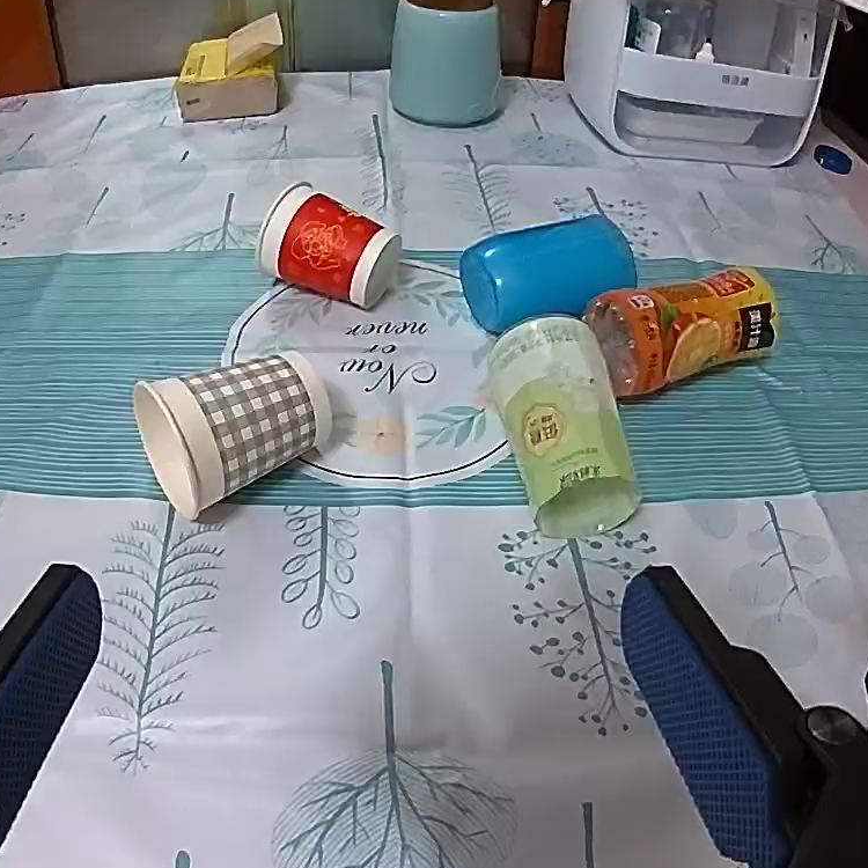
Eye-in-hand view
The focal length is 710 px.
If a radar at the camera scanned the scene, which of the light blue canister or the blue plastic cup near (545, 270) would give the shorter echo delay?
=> the blue plastic cup
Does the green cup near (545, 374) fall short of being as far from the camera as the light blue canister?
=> yes
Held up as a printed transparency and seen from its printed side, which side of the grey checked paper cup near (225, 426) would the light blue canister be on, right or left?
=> right
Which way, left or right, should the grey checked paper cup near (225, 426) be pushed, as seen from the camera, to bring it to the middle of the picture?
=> right
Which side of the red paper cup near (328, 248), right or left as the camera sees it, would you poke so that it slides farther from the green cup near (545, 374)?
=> right
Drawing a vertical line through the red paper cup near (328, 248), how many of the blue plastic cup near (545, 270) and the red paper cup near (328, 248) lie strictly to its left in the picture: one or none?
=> none
